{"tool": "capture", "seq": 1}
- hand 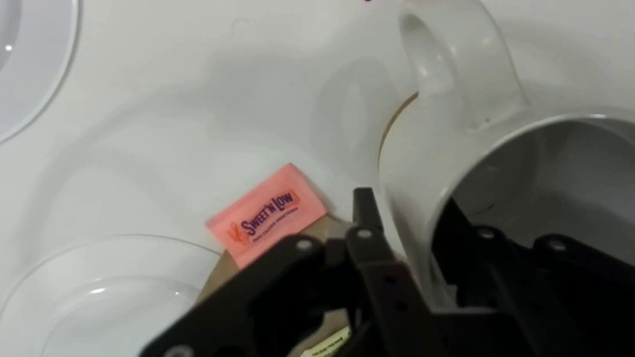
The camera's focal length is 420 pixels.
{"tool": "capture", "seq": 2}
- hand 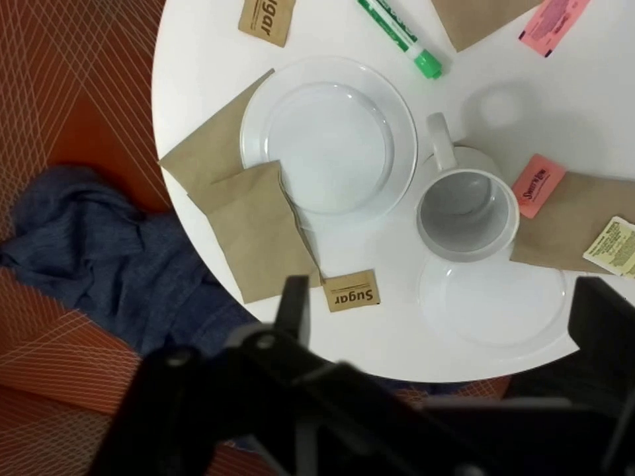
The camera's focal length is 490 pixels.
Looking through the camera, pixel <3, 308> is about 1.02 meters away.
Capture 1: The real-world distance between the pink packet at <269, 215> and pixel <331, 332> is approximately 0.09 meters.
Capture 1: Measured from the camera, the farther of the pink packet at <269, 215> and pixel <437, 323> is the pink packet at <269, 215>.
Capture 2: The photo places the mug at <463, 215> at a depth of 0.50 meters.
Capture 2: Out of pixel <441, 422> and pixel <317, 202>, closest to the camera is pixel <441, 422>.
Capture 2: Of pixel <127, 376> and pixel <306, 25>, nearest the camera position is pixel <306, 25>.
